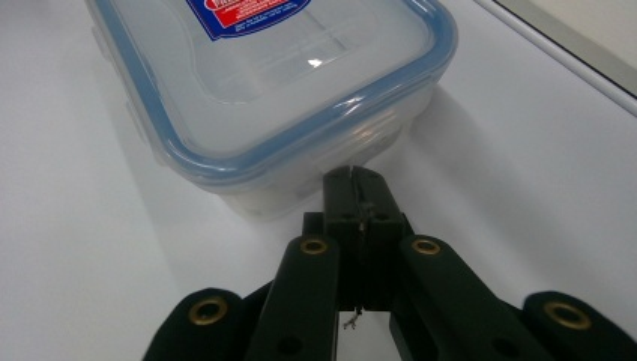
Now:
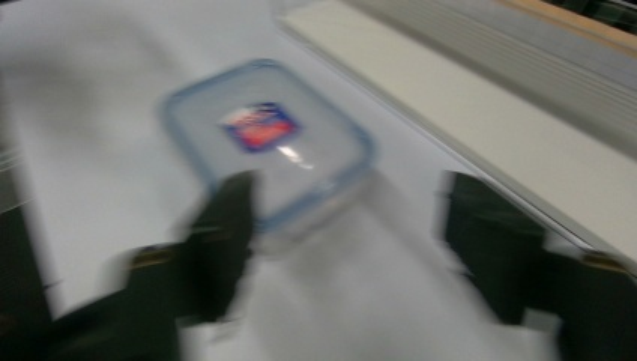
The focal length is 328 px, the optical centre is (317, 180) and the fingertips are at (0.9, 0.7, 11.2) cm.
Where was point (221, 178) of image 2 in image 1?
[165, 81]
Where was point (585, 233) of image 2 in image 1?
out of view
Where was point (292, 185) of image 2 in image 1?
[295, 97]
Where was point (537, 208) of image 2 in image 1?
out of view
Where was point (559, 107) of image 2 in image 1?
out of view
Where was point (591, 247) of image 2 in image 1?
out of view
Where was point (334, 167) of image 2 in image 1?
[373, 66]
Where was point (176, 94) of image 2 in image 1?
out of view
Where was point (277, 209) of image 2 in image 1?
[260, 141]
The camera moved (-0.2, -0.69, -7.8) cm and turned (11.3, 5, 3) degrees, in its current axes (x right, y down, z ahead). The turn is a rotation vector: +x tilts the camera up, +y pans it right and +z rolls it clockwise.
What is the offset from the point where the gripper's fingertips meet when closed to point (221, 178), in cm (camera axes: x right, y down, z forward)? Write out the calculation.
Same point in image 1: (165, 81)
Lens distortion: small
Without the rotation = (165, 81) rotated by (-11.3, -5, -3) degrees = (132, 154)
Disparity in x = 132 − 221 = -89 px
Pixels from centre = 132 − 317 = -185 px
Depth = (focal length × move right − pixels from centre × move ahead) / disparity = (328 × (-0.2) − (-185) × (-7.8)) / (-89) = (-65.6 − 1443) / (-89) = -1508.6 / (-89) = 17.0 cm
Right of the camera = (x − centre x) × depth / focal length = (221 − 317) × 17.0 / 328 = -5.0 cm
Down from the camera = (y − centre y) × depth / focal length = (178 − 180) × 17.0 / 328 = -0.1 cm
From the fingertips = (right, down, depth) − fingertips = (-5.0, -0.1, 17.0) − (0.9, 0.7, 11.2) = (-5.9, -0.8, 5.8) cm
Would closing now pinch that exact spot? no
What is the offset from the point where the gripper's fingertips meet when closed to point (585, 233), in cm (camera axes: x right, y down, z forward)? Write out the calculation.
Same point in image 1: out of view, so can't triangulate
Estimated depth ≈ 19.1 cm
Right of the camera ≈ 15.8 cm
Down from the camera ≈ 3.2 cm
From the fingertips = (right, down, depth) − fingertips = (15.8, 3.2, 19.1) − (0.9, 0.7, 11.2) = (14.9, 2.5, 7.9) cm
Would closing now pinch that exact spot? no
